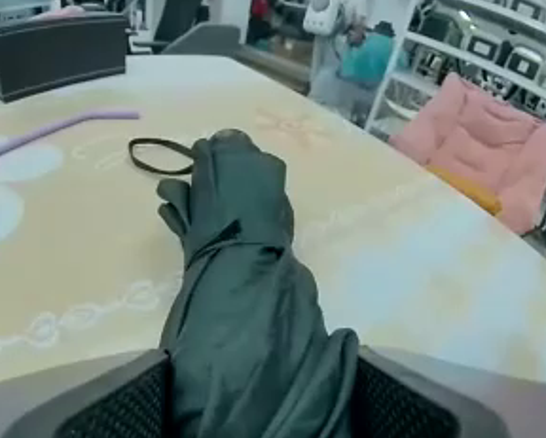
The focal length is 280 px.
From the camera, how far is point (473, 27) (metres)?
1.820 metres.
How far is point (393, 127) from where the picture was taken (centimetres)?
250.0 centimetres.
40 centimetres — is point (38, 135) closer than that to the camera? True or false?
True.
